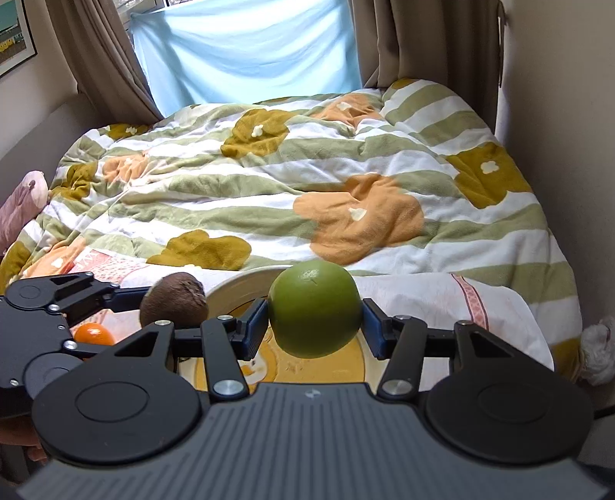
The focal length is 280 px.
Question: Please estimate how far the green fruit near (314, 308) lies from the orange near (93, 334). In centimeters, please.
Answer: approximately 29.4 cm

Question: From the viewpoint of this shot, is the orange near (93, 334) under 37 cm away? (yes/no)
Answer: yes

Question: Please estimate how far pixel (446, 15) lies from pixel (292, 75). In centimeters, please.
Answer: approximately 78.1 cm

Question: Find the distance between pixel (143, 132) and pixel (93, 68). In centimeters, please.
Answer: approximately 52.9 cm

